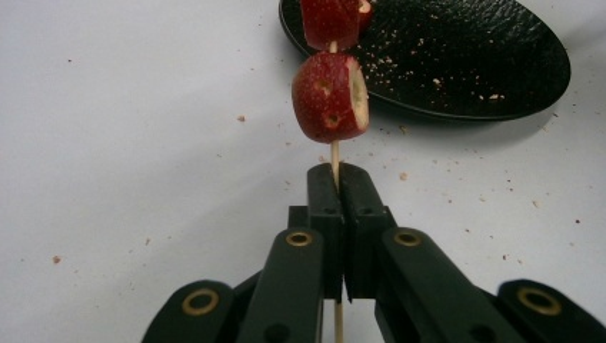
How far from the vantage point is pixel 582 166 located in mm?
185

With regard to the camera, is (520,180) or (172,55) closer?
(520,180)

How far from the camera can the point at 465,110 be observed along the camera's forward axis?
0.174m

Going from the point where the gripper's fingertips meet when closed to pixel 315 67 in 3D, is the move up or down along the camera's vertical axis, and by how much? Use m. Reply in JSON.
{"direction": "up", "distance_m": 0.037}

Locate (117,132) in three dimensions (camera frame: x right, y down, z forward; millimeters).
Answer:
(-101, -22, 168)

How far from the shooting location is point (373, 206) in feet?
0.263

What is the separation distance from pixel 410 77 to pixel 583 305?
0.148 meters

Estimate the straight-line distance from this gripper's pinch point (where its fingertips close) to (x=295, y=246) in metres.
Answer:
0.046

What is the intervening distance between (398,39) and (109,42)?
0.208 metres

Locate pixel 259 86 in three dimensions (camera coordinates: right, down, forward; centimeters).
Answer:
(-2.8, -5.5, 20.1)

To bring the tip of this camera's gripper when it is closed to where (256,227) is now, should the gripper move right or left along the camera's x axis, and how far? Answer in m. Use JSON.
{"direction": "left", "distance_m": 0.031}

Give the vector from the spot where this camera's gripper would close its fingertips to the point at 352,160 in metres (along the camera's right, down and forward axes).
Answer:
(0.017, -0.014, 0.058)

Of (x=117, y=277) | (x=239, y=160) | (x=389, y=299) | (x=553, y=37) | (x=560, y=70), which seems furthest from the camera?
(x=553, y=37)

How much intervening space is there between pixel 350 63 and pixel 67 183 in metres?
0.144

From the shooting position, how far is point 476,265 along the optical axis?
142 millimetres

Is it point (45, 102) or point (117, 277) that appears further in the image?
point (45, 102)

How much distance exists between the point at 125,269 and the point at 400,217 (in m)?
0.125

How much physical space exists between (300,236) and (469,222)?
0.385ft

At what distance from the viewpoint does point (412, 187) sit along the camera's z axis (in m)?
0.165

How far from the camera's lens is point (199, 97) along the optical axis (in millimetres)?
190

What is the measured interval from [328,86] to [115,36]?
0.205 metres

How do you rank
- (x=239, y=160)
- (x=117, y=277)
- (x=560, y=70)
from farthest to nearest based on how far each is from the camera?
1. (x=560, y=70)
2. (x=239, y=160)
3. (x=117, y=277)

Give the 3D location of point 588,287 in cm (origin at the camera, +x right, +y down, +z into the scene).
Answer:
(12.9, 5.3, 14.0)

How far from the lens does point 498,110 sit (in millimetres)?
176

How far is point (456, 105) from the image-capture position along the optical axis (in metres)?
0.180

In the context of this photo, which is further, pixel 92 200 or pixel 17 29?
pixel 17 29

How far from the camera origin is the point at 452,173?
0.568ft
